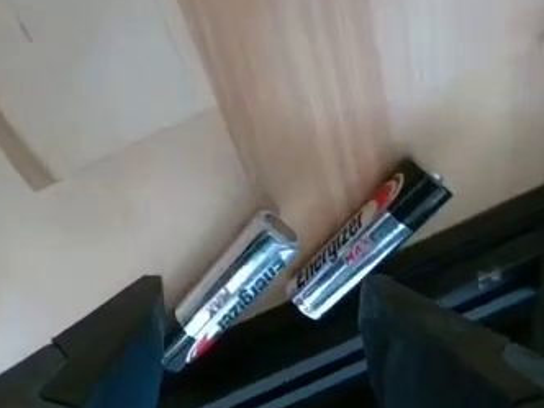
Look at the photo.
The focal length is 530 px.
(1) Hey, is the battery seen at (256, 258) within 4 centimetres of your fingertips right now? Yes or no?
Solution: Yes
